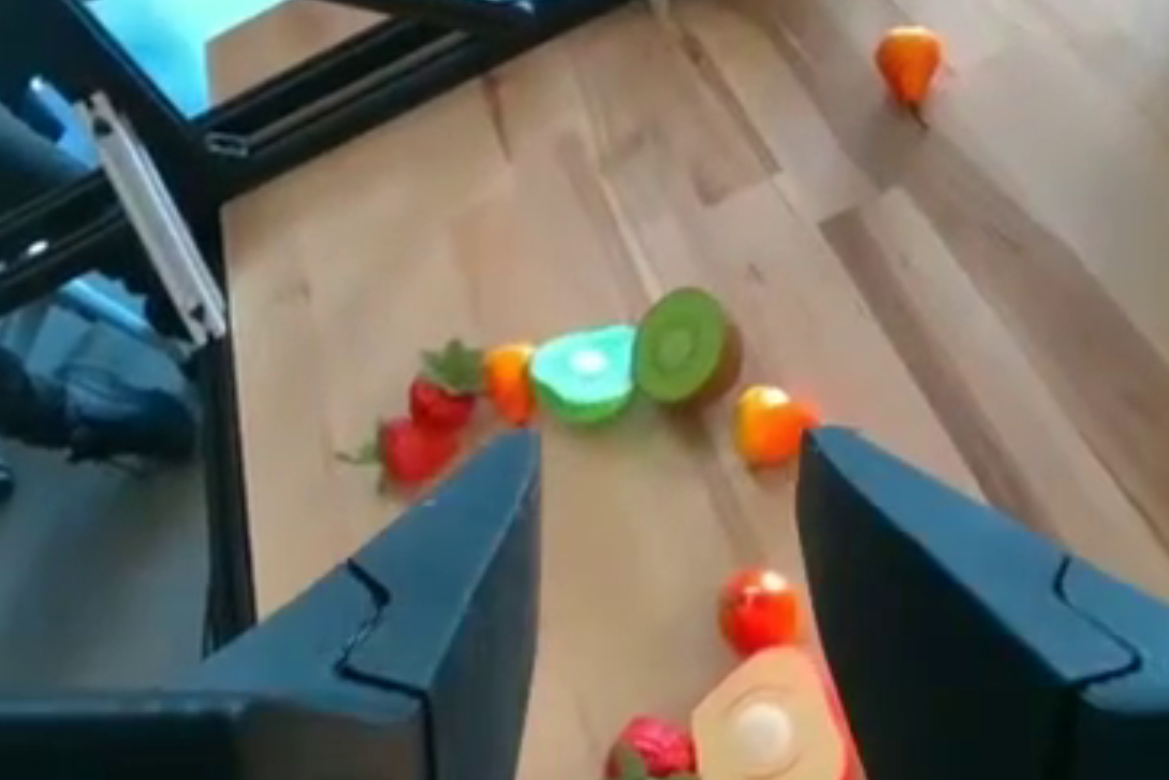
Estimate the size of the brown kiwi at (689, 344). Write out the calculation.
True size ≈ 5.1 cm
Edges: (689, 288), (689, 404)
Size in pixels = 404 − 288 = 116 px
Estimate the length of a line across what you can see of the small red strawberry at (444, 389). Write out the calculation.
True size ≈ 4.2 cm
Edges: (432, 427), (460, 342)
Size in pixels = √((460 − 432)² + (427 − 342)²) = 89 px
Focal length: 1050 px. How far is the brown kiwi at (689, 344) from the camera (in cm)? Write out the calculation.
Distance = focal length × true size ÷ size in pixels = 1050 × 5.1 ÷ 116 = 46.2 cm
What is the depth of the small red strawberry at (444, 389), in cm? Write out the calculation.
Distance = focal length × true size ÷ size in pixels = 1050 × 4.2 ÷ 89 = 49.6 cm
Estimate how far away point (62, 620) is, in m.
1.56
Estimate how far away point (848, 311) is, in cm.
46.6
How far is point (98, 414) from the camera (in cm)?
151.7
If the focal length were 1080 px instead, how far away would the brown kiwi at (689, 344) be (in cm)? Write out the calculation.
Distance = focal length × true size ÷ size in pixels = 1080 × 5.1 ÷ 116 = 47.5 cm
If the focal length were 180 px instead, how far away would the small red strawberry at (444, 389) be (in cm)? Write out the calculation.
Distance = focal length × true size ÷ size in pixels = 180 × 4.2 ÷ 89 = 8.5 cm
